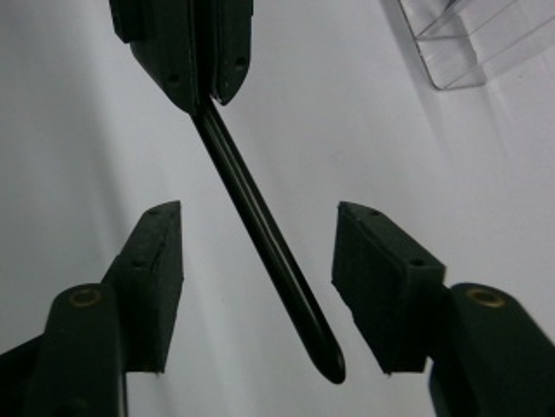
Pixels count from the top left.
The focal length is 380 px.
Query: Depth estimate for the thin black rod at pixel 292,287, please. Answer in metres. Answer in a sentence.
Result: The thin black rod at pixel 292,287 sits 0.089 metres from the camera.
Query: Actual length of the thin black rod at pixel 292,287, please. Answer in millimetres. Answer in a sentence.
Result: At its longest, the thin black rod at pixel 292,287 measures roughly 76 millimetres.
